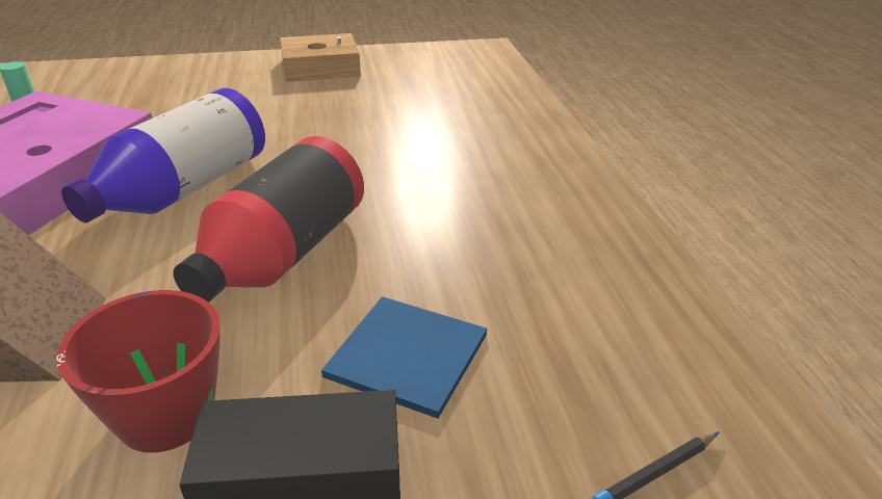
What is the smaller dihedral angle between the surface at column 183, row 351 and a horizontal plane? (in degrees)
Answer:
76
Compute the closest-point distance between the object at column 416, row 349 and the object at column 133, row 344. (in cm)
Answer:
5.9
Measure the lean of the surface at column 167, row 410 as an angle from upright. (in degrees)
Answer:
13
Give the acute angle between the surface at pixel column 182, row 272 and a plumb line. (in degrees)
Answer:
0
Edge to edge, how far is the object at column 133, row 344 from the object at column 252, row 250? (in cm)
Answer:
3.4
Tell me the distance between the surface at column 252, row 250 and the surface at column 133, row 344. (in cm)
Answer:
9.1
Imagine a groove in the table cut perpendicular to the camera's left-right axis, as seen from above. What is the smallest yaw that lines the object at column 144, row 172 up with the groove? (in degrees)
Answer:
30
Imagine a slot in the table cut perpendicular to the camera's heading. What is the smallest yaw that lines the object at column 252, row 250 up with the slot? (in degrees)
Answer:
65
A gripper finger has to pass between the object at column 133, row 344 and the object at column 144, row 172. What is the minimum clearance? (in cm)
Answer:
15.4
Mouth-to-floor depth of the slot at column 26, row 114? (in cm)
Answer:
0.5
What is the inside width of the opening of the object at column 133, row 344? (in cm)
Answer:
7.0
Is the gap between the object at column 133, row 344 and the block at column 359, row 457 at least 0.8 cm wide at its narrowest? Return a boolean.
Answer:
false
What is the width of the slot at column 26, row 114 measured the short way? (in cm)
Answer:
2.4
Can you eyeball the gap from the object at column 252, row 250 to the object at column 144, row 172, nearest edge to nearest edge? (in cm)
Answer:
6.3
